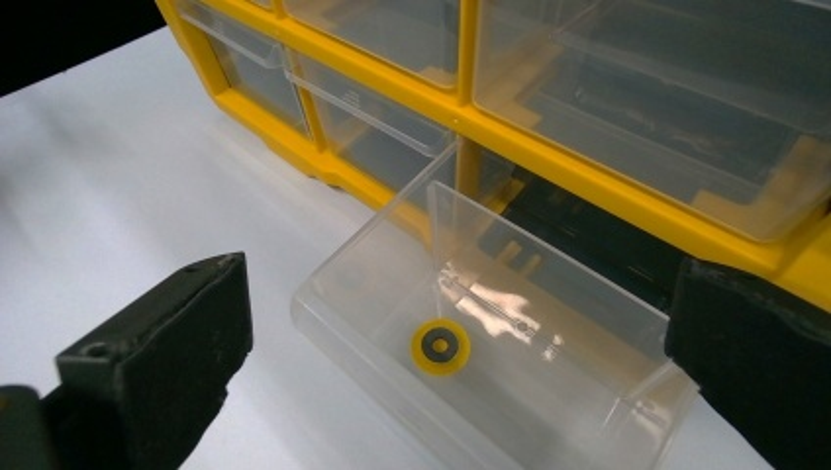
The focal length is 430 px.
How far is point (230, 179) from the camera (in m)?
0.327
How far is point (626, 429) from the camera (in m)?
0.211
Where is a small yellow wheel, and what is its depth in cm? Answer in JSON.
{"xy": [439, 347], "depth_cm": 21.4}
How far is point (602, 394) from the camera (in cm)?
22.0
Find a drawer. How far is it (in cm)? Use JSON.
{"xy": [555, 390], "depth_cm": 22.1}
